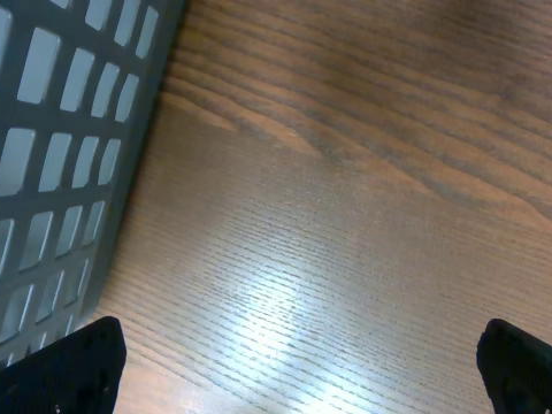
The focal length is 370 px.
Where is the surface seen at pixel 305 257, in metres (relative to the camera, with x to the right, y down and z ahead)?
(0.020, 0.034, 0.252)

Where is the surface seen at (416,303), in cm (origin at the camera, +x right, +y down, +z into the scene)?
(9.3, 6.3, 24.0)

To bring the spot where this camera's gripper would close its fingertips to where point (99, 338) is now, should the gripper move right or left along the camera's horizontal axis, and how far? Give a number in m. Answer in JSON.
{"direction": "left", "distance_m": 0.047}

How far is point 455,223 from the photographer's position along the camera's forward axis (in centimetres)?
23.2

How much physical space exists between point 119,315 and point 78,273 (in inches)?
2.79

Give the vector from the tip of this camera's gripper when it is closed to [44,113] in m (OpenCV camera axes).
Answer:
(-0.094, -0.070, 0.054)

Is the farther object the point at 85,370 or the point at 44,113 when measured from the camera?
the point at 44,113

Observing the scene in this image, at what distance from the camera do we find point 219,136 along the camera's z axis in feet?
0.84

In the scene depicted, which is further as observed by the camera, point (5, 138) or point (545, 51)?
point (545, 51)

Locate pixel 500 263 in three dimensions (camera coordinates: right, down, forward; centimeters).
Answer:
(14.4, 3.6, 22.9)

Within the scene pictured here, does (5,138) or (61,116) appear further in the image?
(61,116)

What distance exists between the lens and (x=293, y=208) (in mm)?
251

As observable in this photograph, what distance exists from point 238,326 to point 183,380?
0.06m

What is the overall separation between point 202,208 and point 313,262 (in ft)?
0.28

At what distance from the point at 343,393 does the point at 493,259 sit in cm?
13.5

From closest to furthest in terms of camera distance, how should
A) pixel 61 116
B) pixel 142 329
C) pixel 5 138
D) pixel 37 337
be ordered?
1. pixel 5 138
2. pixel 61 116
3. pixel 37 337
4. pixel 142 329

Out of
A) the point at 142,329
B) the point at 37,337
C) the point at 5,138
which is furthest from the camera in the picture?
the point at 142,329

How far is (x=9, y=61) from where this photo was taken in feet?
0.41

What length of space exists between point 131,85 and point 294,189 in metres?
0.11

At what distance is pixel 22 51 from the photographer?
0.13 metres

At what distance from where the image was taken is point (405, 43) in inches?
9.04

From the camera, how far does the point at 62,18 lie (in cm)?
14.1

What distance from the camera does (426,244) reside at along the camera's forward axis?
0.776 ft

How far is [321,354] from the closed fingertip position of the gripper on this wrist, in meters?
0.18

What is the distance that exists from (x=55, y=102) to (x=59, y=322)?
132 millimetres

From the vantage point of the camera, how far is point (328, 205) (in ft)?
0.81

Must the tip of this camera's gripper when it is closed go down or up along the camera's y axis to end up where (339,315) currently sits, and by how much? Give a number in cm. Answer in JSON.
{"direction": "down", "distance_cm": 4.0}
